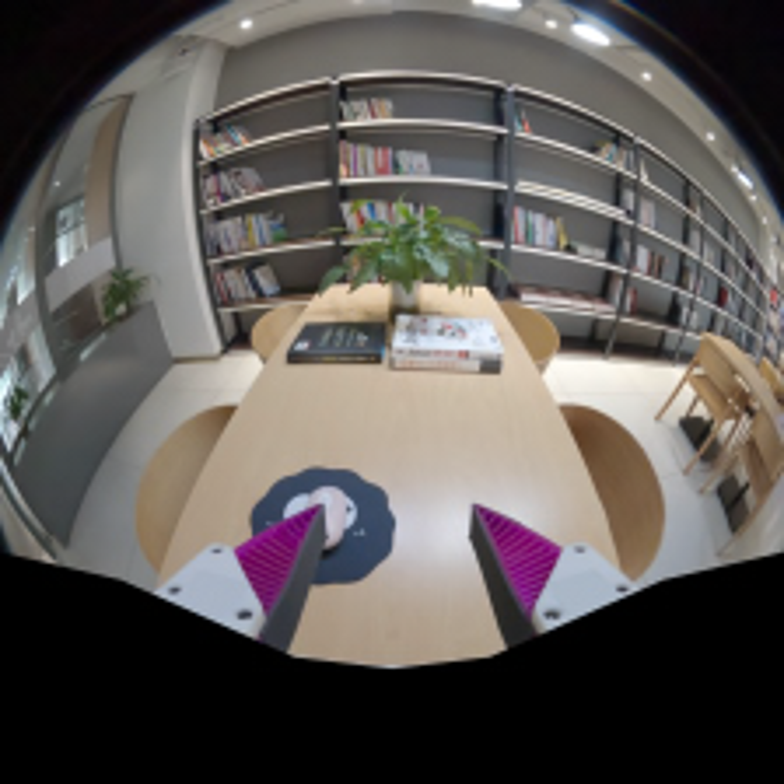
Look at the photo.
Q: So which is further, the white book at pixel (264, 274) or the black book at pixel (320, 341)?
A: Looking at the white book at pixel (264, 274) and the black book at pixel (320, 341), the one further back is the white book.
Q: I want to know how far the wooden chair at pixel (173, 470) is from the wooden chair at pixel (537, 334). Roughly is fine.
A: Going straight from the wooden chair at pixel (173, 470) to the wooden chair at pixel (537, 334) covers 1.22 meters.
